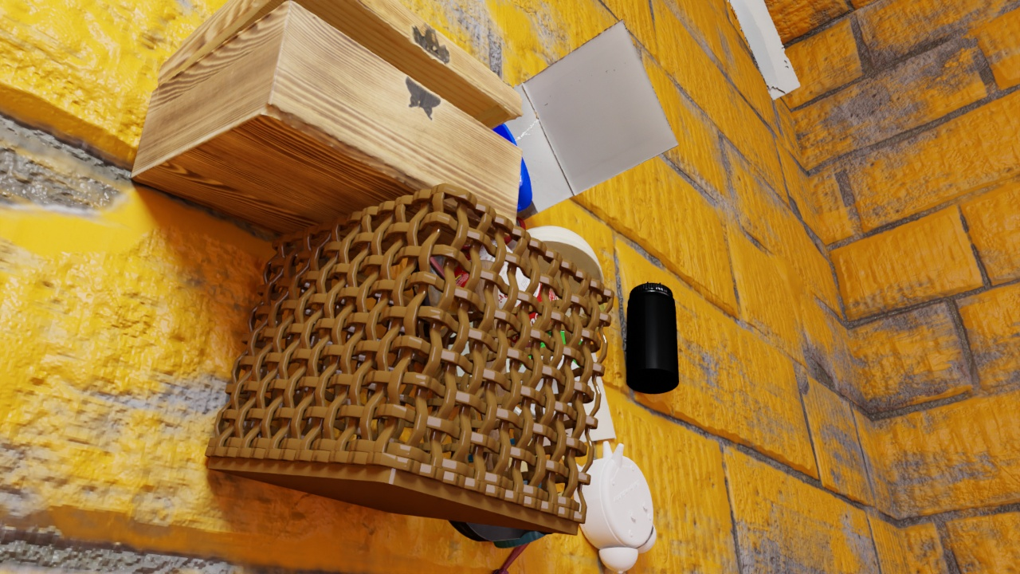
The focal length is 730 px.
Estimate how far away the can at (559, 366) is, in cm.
93.8
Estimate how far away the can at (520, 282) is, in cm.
94.5
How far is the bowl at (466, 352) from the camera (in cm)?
87.2
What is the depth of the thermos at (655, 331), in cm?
126.3
